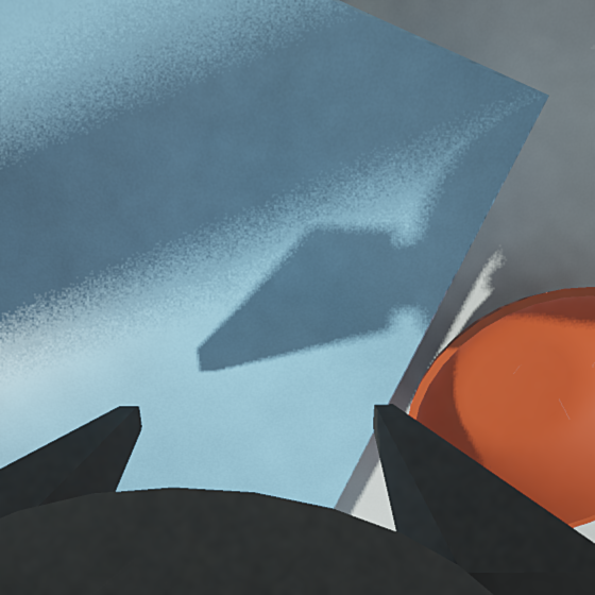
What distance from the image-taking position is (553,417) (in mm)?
169

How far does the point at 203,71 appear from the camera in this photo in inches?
3.77

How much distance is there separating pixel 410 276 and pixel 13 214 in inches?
4.22

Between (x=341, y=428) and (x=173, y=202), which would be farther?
(x=341, y=428)

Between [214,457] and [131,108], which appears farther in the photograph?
[214,457]

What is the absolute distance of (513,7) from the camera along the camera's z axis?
0.122 meters

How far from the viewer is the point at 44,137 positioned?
0.100 meters

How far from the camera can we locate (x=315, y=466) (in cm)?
13.7

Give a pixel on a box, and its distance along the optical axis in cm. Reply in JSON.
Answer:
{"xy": [232, 226], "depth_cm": 10.9}

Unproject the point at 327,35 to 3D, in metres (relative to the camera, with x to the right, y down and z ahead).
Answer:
(0.007, -0.060, 0.094)

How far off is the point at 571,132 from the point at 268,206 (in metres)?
0.106

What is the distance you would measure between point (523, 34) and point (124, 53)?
4.54 inches

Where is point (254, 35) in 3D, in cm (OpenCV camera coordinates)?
(-1.0, -6.0, 9.3)

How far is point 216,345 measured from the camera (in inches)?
4.75

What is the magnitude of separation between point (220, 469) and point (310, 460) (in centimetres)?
3.0

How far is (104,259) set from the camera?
11.1 centimetres

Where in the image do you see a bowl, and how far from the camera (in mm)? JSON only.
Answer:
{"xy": [523, 398], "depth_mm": 166}

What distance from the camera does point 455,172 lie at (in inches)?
4.13

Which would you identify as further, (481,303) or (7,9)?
(481,303)
